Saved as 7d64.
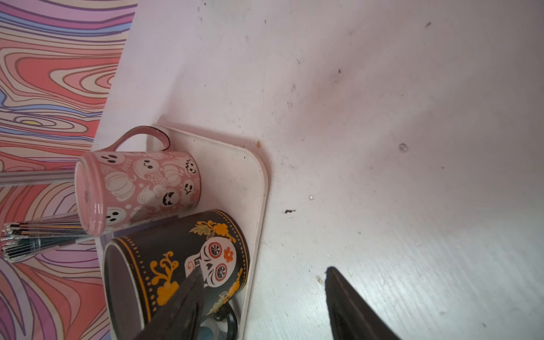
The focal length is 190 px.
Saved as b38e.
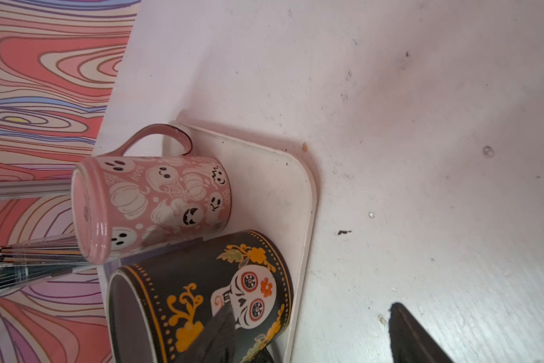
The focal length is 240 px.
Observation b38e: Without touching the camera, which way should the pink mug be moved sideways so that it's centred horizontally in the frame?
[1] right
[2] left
1
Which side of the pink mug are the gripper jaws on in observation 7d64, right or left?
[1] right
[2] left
1
